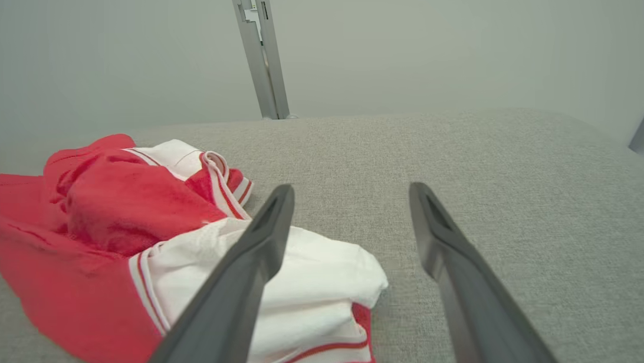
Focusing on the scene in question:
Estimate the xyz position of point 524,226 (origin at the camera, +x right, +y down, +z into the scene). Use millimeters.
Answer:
(163, 36, 224)

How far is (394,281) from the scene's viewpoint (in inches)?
7.80

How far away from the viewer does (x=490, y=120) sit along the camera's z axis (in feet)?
1.267

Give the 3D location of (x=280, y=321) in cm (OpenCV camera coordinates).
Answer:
(-2.2, 7.5, 16.0)

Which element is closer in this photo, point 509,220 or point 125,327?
point 125,327

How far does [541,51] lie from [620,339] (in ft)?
2.246

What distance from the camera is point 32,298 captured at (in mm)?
193

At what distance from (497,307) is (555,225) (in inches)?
8.63

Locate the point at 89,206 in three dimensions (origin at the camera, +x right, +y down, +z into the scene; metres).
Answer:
(-0.153, 0.017, 0.198)

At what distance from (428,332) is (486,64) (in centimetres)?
67.8

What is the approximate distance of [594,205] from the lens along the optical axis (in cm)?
23.4

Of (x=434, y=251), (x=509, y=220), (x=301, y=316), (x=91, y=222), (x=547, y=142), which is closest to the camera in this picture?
(x=434, y=251)

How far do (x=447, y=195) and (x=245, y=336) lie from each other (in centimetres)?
23.1

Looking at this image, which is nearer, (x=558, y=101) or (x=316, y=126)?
(x=316, y=126)

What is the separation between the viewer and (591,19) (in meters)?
0.562

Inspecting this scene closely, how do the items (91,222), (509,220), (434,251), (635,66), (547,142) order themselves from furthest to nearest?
(635,66)
(547,142)
(509,220)
(91,222)
(434,251)

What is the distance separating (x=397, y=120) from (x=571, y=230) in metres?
0.250

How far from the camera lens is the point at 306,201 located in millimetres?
268

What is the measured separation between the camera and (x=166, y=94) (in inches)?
29.76

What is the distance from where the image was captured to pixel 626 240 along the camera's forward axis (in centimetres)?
20.4

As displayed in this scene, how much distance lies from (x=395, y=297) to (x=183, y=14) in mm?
727

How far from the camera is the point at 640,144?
702mm

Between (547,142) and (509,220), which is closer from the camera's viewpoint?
(509,220)
